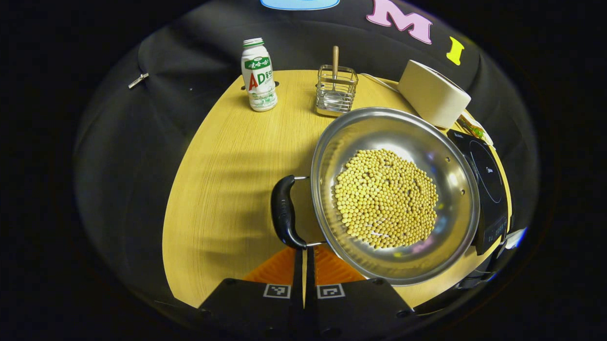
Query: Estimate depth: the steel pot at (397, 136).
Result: Roughly 9 inches from the viewpoint.
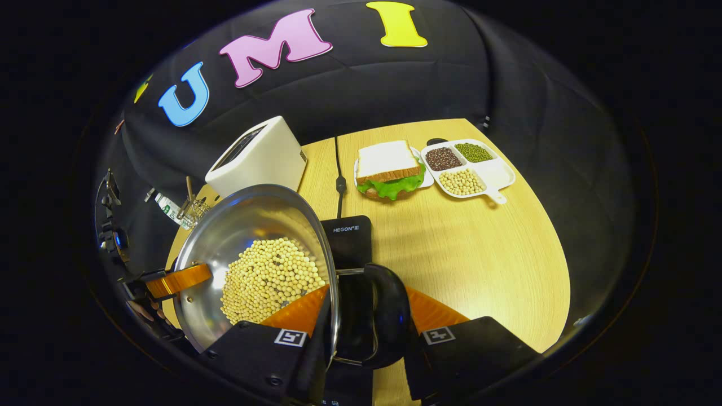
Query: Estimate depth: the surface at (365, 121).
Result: Roughly 24 inches from the viewpoint.
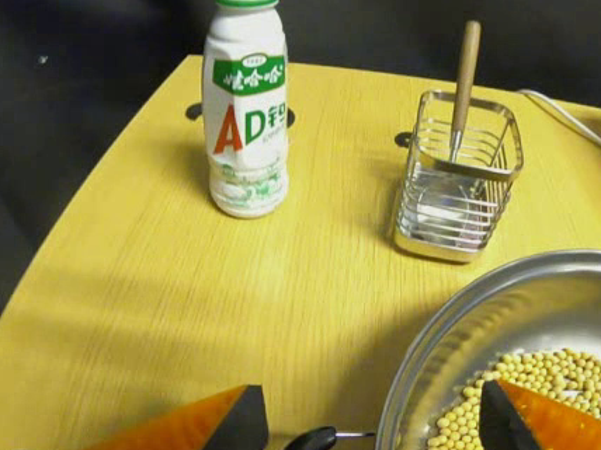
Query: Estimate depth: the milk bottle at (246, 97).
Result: Roughly 11 inches from the viewpoint.
